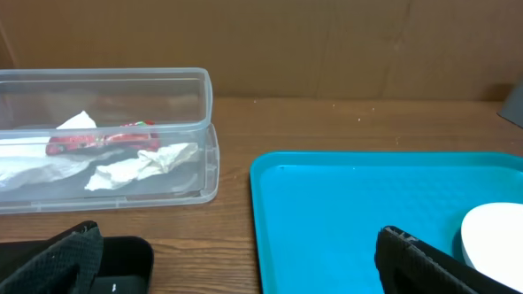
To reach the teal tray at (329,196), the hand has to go right.
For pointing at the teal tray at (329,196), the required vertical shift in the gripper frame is down.
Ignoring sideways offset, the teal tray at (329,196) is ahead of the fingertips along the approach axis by 8.4 in.
